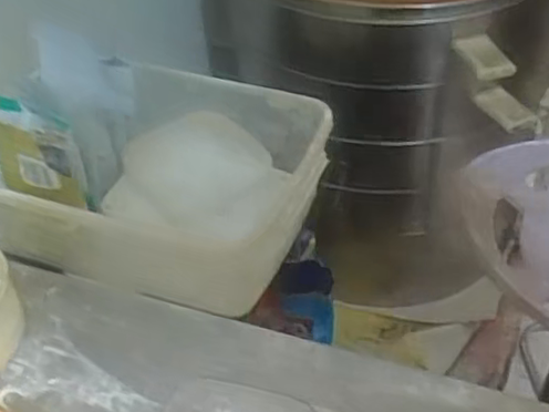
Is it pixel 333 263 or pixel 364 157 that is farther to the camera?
pixel 333 263

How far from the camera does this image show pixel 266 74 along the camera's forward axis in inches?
40.36

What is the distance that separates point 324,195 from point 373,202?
0.246 feet

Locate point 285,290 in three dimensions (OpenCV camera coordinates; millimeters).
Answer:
(14, 113, 979)

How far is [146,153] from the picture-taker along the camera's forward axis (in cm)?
78.3

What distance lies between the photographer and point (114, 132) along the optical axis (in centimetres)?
82.2

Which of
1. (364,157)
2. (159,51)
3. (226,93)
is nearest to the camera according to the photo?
(226,93)

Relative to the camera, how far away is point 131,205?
0.78 m

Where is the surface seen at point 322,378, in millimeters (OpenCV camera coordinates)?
(43, 153, 649)

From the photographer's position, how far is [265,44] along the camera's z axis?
978 millimetres

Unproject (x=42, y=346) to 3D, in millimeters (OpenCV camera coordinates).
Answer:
(-220, 133, 699)

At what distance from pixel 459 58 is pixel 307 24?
0.636 feet

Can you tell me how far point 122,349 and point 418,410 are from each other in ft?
0.91

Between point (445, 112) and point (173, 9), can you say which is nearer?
point (445, 112)

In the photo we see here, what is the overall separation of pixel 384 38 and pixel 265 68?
18.2 centimetres

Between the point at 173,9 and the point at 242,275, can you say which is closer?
the point at 242,275

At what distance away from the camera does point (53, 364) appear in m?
0.68

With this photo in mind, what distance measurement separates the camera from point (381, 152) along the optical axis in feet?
3.39

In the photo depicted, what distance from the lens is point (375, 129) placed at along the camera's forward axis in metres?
1.00

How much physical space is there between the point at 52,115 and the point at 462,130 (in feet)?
1.75

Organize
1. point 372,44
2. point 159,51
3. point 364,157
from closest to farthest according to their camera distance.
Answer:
point 372,44 < point 364,157 < point 159,51

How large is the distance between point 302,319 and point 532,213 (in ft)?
1.16

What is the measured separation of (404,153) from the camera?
1.03 metres
